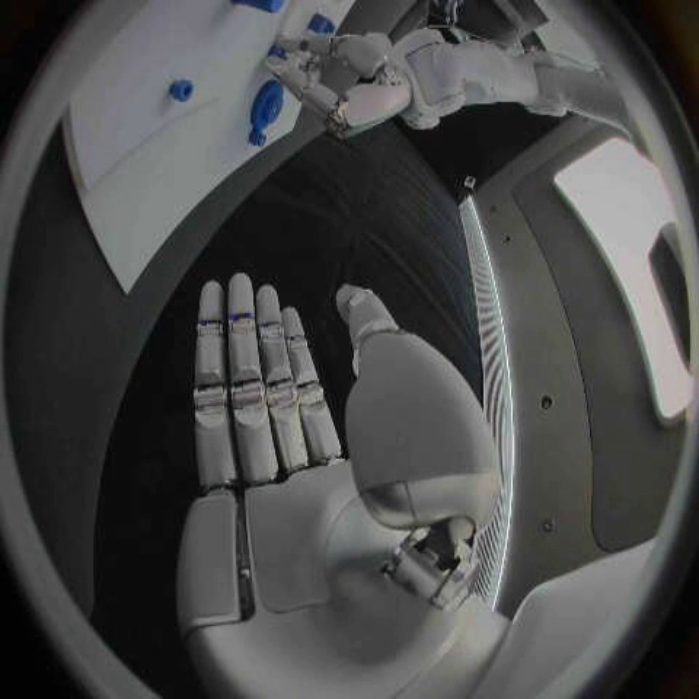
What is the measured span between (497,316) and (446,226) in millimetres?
948

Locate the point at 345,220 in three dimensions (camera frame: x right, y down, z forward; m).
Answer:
(0.011, -0.553, 0.967)

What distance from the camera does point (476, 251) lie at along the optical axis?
2.027 m

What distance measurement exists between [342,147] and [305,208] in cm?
73.0

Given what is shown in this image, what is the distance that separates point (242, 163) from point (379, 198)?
1.223 m

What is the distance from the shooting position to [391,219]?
3.973ft

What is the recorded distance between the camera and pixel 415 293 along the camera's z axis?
1171 millimetres

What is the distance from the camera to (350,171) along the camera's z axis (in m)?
1.102

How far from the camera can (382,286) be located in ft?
3.303

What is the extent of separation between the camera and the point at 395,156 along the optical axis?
157.9 centimetres

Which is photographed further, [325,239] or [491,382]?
[491,382]

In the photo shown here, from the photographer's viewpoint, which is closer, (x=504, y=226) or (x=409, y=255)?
(x=409, y=255)

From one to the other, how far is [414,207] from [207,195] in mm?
1715

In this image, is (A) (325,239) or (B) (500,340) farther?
(B) (500,340)

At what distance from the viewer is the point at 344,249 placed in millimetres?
914

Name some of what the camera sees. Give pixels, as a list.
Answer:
- board (144,131)

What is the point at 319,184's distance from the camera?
929 millimetres

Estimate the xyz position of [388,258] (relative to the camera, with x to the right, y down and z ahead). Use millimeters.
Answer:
(261, -428, 1091)
